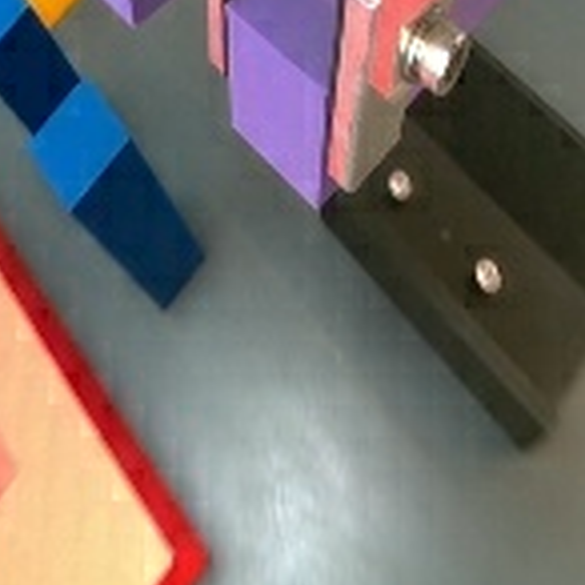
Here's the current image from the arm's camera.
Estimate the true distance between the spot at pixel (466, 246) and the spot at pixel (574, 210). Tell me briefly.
Straight-line distance, the spot at pixel (466, 246) to the spot at pixel (574, 210): 46 millimetres.
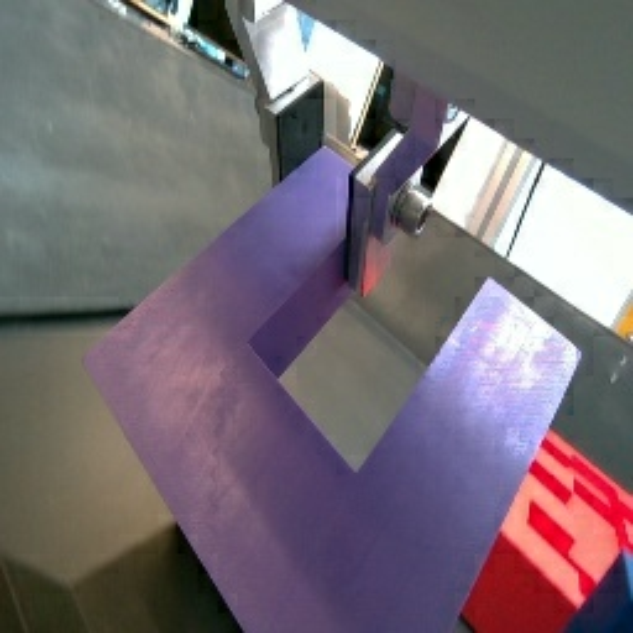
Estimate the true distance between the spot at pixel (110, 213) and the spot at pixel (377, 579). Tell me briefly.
Straight-line distance, the spot at pixel (110, 213) to the spot at pixel (377, 579): 279 millimetres.
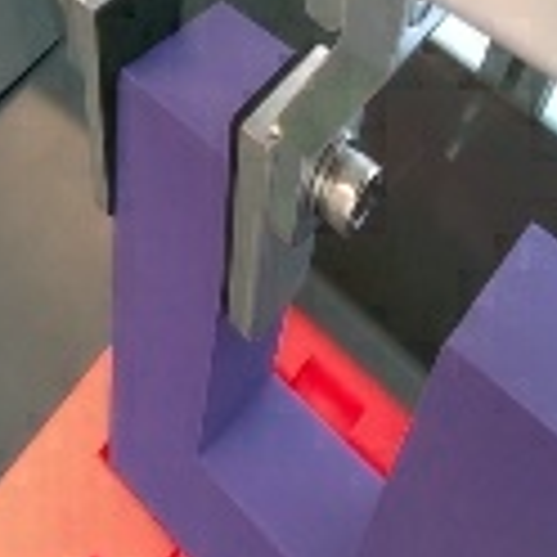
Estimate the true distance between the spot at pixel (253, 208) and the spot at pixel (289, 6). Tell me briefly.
Straight-line distance, the spot at pixel (253, 208) to the spot at pixel (289, 6): 357 millimetres.
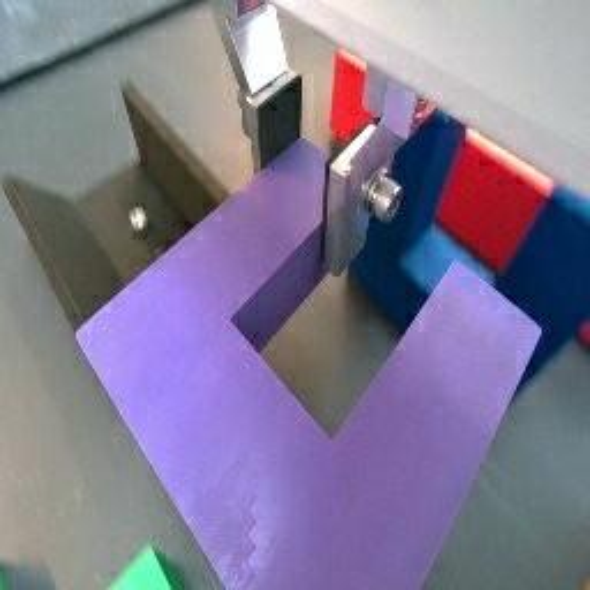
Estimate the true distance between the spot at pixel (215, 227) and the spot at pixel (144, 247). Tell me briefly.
Straight-line distance, the spot at pixel (215, 227) to the spot at pixel (144, 247): 109 millimetres.
